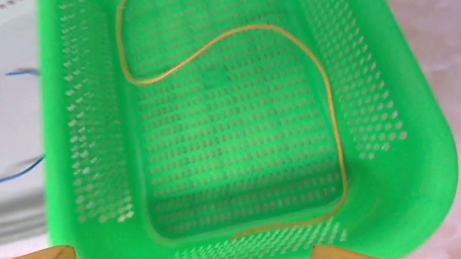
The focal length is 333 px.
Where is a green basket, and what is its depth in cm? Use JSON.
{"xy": [419, 125], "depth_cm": 18.8}
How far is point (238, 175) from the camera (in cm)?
30.4
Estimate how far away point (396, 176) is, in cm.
19.8
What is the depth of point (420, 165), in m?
0.183
